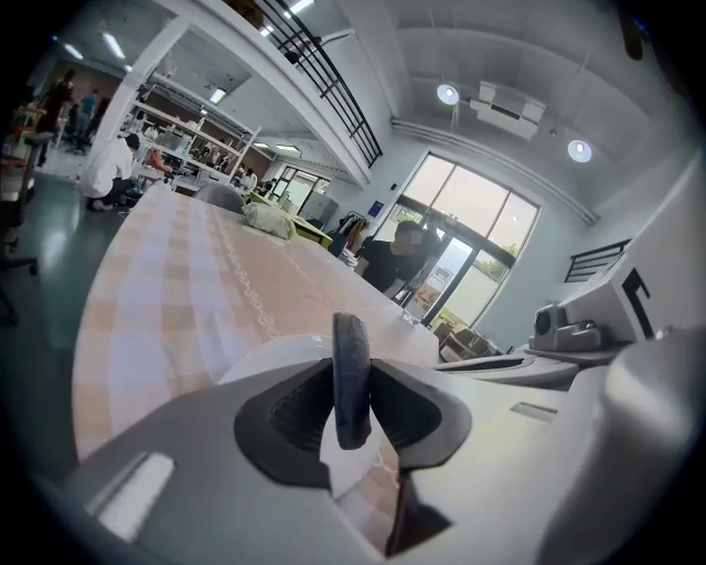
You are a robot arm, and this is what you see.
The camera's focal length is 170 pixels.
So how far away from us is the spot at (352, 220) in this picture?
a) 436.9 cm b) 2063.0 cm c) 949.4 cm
a)
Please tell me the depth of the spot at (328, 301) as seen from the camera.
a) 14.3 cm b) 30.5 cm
b)
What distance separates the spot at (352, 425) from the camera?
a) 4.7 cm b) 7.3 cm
b)
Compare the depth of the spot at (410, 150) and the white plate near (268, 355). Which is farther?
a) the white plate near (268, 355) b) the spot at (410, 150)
b)
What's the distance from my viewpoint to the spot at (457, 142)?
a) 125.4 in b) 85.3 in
a)
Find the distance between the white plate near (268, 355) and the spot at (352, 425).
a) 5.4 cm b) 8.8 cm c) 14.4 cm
b)
